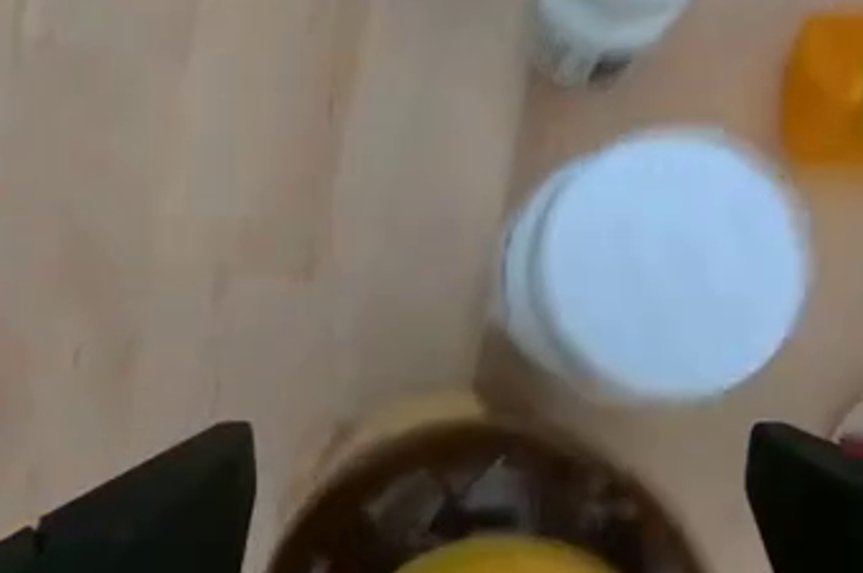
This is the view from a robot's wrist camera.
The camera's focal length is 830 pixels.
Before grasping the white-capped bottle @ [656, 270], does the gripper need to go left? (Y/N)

N

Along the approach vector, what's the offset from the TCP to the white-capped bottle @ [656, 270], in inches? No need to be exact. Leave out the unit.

1

